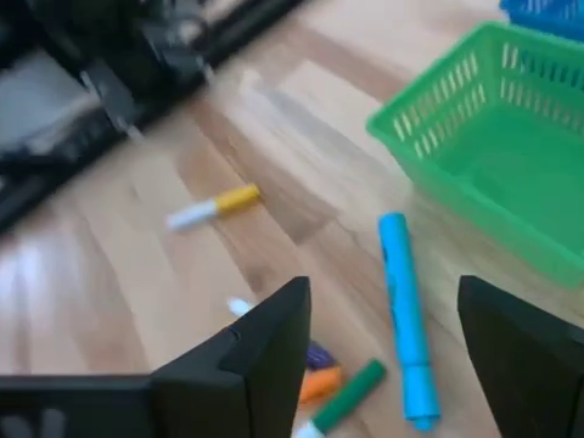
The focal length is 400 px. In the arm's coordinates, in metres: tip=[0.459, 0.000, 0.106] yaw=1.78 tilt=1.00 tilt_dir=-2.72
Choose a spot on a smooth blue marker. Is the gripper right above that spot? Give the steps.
Smooth blue marker: pixel (405, 319)
Spot straight below the gripper: (442, 383)
Error right in the picture ≈ -0.013 m
Error up in the picture ≈ 0.030 m
Picture right, in the arm's axes = (cos(yaw), sin(yaw)) = (cos(1.78), sin(1.78)) = (-0.208, 0.978)
Picture up, in the arm's axes = (-sin(yaw), cos(yaw)) = (-0.978, -0.208)
Move = error right × picture right + error up × picture up = -0.013 × (-0.208, 0.978) + 0.030 × (-0.978, -0.208) = (-0.027, -0.019) m
Goal = tip + move = (0.459, 0.000) + (-0.027, -0.019) = (0.432, -0.019) m
Length of the move = √((-0.027)² + (-0.019)²) = 0.033 m
Lined up (within 0.02 m)? 0.033 ≥ 0.02, so no
